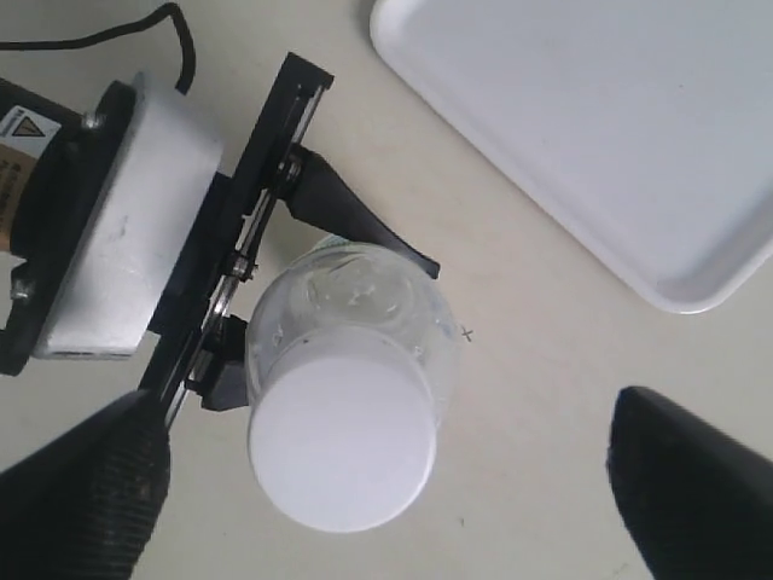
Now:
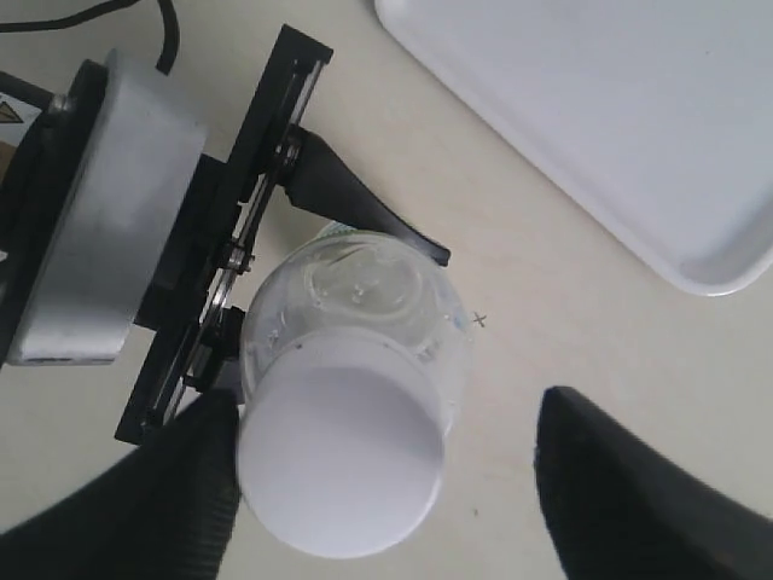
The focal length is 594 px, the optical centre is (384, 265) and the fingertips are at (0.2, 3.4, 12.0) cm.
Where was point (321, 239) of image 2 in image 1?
[321, 250]
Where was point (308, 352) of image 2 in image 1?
[313, 346]
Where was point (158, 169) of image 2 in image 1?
[179, 180]
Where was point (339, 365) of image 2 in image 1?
[341, 358]
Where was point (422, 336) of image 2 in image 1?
[414, 343]
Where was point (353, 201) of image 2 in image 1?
[350, 215]
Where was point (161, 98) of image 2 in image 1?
[184, 117]
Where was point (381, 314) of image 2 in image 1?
[375, 322]
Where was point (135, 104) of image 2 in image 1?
[162, 122]
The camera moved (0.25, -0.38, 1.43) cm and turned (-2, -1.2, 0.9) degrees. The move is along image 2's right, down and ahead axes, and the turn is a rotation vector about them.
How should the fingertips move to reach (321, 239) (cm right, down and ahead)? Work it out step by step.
In image 1: (321, 250)
Lens distortion: small
Corrected for the turn = (321, 250) rotated by (2, 1.2, -0.9) degrees = (333, 230)
Parallax in x = 333 - 321 = 12 px
Pixels from centre = 333 - 384 = -51 px
Depth = (focal length × move right - pixels from centre × move ahead) / parallax = (594 × 0.25 - (-51) × 1.43) / 12 = (148.5 - (-72.93)) / 12 = 221.43 / 12 = 18.5 cm
Right of the camera = (x - centre x) × depth / focal length = (321 - 384) × 18.5 / 594 = -2.0 cm
Down from the camera = (y - centre y) × depth / focal length = (239 - 265) × 18.5 / 594 = -0.8 cm
Offset = (right, down, depth) - fingertips = (-2.0, -0.8, 18.5) - (0.2, 3.4, 12.0) = (-2.2, -4.2, 6.5) cm
Between the fingers? no
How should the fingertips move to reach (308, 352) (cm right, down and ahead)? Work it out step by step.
In image 1: (313, 346)
Lens distortion: small
Corrected for the turn = (313, 346) rotated by (2, 1.2, -0.9) degrees = (327, 326)
Parallax in y = 326 - 352 = -26 px
Pixels from centre = 326 - 265 = 61 px
Depth = (focal length × move down - pixels from centre × move ahead) / parallax = (594 × (-0.38) - 61 × 1.43) / (-26) = (-225.72 - 87.23) / (-26) = -312.95 / (-26) = 12.0 cm
Right of the camera = (x - centre x) × depth / focal length = (308 - 384) × 12.0 / 594 = -1.5 cm
Down from the camera = (y - centre y) × depth / focal length = (352 - 265) × 12.0 / 594 = 1.8 cm
Offset = (right, down, depth) - fingertips = (-1.5, 1.8, 12.0) - (0.2, 3.4, 12.0) = (-1.7, -1.6, 0.0) cm
Between the fingers? maybe
